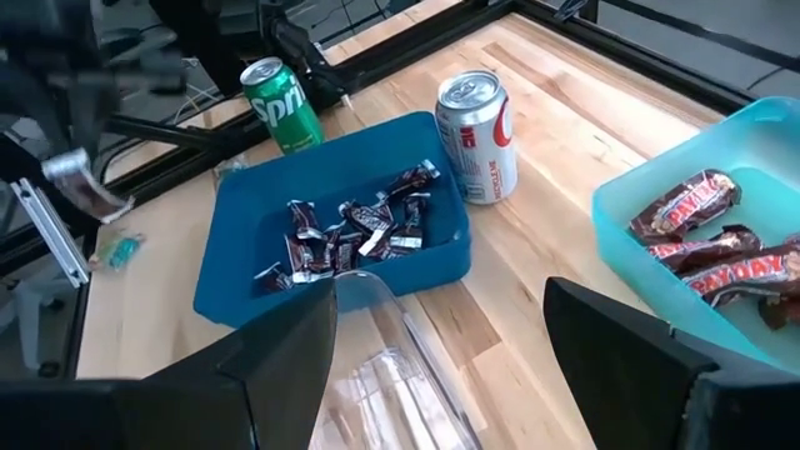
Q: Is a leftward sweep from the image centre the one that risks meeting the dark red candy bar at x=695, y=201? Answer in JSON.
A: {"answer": "no"}
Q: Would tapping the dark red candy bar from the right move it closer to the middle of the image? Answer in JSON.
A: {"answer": "yes"}
